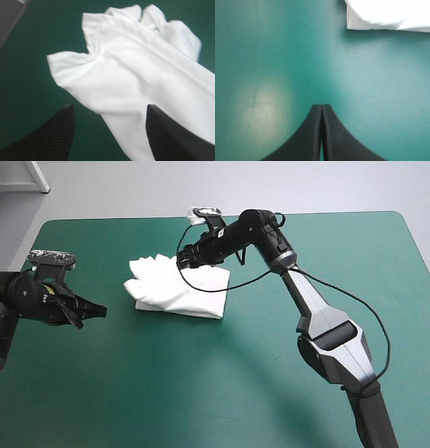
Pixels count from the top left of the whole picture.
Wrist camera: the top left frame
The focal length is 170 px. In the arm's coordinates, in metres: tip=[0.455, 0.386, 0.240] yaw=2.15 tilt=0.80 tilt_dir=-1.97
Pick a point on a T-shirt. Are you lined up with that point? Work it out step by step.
T-shirt: at (134, 73)
Spot straight below the gripper: (154, 119)
Error right in the picture ≈ -0.029 m
Error up in the picture ≈ 0.071 m
Picture right, in the arm's axes = (cos(yaw), sin(yaw)) = (cos(2.15), sin(2.15)) = (-0.547, 0.837)
Picture up, in the arm's axes = (-sin(yaw), cos(yaw)) = (-0.837, -0.547)
Move = error right · picture right + error up · picture up = -0.029 · (-0.547, 0.837) + 0.071 · (-0.837, -0.547) = (-0.044, -0.063) m
New position = tip + move = (0.455, 0.386) + (-0.044, -0.063) = (0.411, 0.323) m
Distance to move = √((-0.044)² + (-0.063)²) = 0.077 m
Lined up (within 0.02 m)? 0.077 ≥ 0.02, so no
